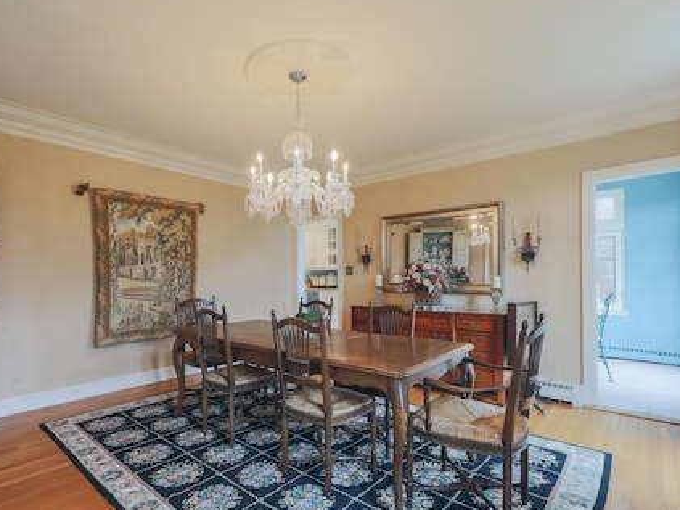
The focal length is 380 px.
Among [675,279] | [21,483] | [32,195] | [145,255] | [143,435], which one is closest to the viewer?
[21,483]

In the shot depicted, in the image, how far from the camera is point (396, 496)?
1755 millimetres

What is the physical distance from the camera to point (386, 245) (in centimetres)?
499

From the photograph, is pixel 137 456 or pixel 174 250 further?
pixel 174 250

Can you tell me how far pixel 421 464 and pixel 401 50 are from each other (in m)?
2.63

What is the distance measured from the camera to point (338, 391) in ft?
7.91

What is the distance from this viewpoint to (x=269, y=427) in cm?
289

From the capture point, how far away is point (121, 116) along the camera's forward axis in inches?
128

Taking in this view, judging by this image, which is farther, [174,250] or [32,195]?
[174,250]

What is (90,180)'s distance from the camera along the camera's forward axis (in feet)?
11.6

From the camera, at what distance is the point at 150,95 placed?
2.92m

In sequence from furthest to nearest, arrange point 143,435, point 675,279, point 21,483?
point 675,279 → point 143,435 → point 21,483

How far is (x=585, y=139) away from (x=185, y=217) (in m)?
4.09

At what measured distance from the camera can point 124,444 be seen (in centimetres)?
245

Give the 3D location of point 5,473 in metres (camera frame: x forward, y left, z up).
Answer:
(2.00, 2.05, -1.34)

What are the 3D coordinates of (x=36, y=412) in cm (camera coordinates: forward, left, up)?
(294, 268, -139)

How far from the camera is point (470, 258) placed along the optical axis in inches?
174

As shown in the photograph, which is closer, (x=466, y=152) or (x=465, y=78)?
(x=465, y=78)

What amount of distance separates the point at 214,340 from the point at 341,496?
1339 mm

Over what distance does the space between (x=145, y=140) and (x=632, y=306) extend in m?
6.61

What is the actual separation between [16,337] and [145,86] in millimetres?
2437

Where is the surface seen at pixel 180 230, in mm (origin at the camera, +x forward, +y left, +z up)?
(4243, 1884, 275)

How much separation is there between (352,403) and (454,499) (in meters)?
0.70
